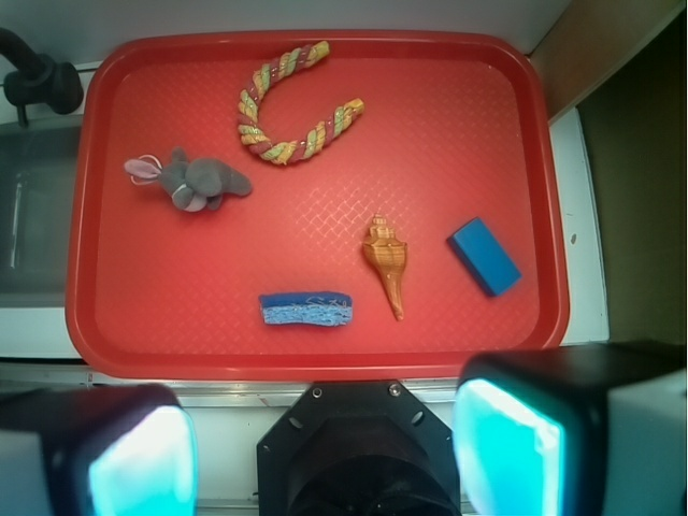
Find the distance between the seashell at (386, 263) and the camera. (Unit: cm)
~31.8 cm.
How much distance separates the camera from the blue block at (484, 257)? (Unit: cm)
~32.3 cm.
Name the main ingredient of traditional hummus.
Chickpeas
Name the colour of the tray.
The tray is red.
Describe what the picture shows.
A robot gripper is over a red tray holding a twisted multicoloured rope, a grey plush animal, a tan spiral seashell, a blue rectangular block and a blue piece with a fuzzy lighter side.
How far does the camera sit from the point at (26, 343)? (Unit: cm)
~34.5 cm.
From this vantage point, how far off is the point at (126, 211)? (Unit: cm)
~34.3 cm.
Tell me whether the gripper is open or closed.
The gripper is open, with its two fingers spread wide apart.
